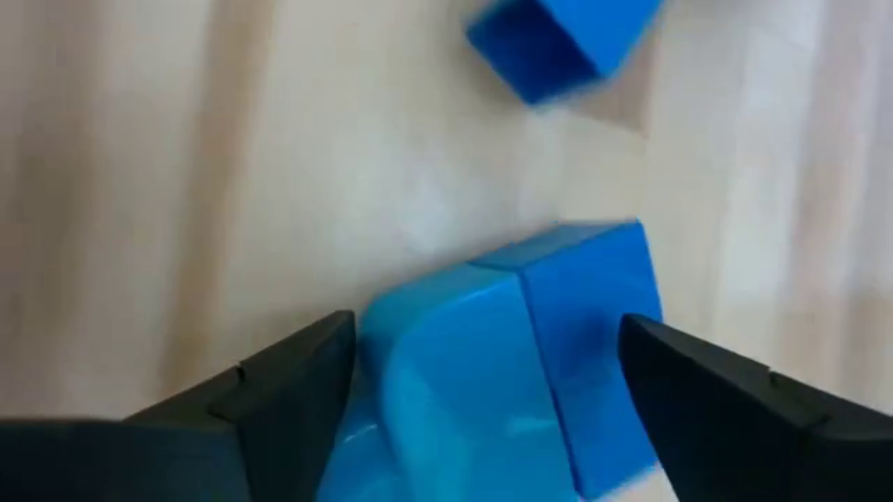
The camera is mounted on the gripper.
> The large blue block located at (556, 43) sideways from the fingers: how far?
right by 0.6 inches
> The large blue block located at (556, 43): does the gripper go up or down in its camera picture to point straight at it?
up
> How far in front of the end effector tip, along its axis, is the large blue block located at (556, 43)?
approximately 0.8 inches
